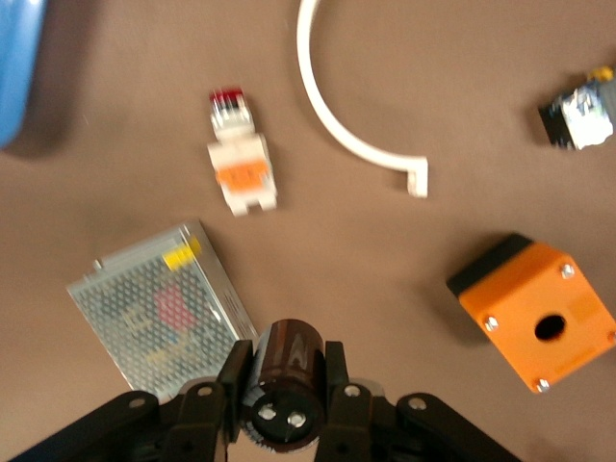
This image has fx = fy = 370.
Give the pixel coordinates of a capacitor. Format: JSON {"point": [289, 355]}
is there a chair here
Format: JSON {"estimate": false}
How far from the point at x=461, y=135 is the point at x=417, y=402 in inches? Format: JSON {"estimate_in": 8.6}
